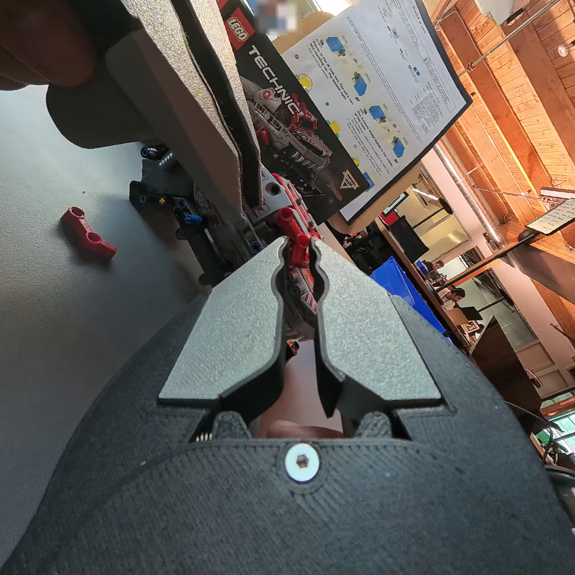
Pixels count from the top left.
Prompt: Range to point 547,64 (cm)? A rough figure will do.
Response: About 317 cm from the camera.

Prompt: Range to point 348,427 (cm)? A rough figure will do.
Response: About 19 cm from the camera.

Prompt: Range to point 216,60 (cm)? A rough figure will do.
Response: About 11 cm from the camera.

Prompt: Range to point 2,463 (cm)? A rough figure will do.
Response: About 9 cm from the camera.

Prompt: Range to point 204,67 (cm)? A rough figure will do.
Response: About 11 cm from the camera.

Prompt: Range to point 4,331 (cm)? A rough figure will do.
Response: About 11 cm from the camera.

